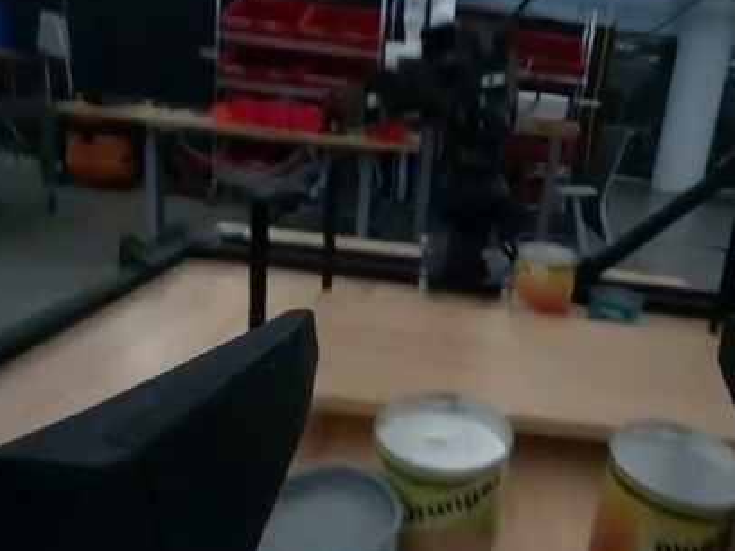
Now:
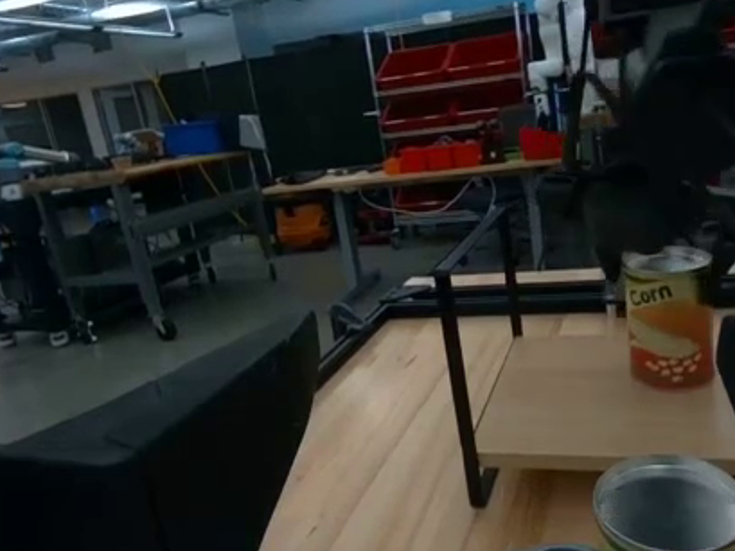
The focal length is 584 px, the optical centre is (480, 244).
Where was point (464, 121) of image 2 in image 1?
[309, 86]
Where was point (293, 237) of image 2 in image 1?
[86, 169]
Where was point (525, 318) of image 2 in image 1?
[337, 279]
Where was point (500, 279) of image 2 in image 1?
[319, 239]
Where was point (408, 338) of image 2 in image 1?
[208, 280]
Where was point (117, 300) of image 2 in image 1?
out of view
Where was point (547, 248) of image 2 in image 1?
[370, 228]
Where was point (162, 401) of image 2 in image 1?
on the gripper
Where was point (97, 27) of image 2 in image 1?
out of view
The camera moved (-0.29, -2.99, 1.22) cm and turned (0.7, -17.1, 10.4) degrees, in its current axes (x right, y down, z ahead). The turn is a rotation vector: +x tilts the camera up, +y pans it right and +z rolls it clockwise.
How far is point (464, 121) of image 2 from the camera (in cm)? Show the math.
Same point in image 1: (309, 86)
Lens distortion: small
Corrected for the turn = (309, 86) rotated by (-0.7, 17.1, -10.4) degrees = (464, 117)
Disparity in y = 117 - 121 = -4 px, too small to triangulate
Estimated depth ~ 361.3 cm
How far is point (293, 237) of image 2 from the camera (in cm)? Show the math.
Same point in image 1: (86, 169)
Lens distortion: small
Corrected for the turn = (86, 169) rotated by (-0.7, 17.1, -10.4) degrees = (297, 234)
Disparity in x = 297 - 293 = 4 px, too small to triangulate
Estimated depth ~ 488.7 cm
